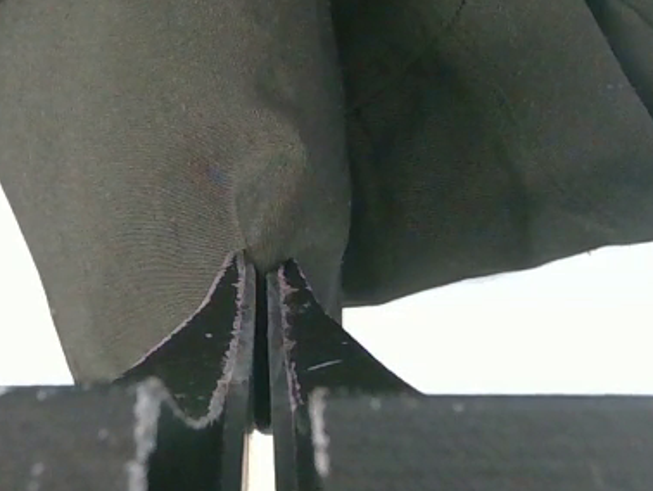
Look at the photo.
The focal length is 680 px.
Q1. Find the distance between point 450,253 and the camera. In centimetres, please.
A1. About 19.8cm.

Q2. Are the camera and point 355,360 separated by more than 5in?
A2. no

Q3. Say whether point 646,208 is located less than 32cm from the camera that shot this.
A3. yes

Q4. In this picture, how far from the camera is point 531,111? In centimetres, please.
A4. Estimated at 16.4cm.

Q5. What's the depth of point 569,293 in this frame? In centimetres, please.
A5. I'd say 19.4cm.

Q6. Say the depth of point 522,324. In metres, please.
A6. I'd estimate 0.203m.

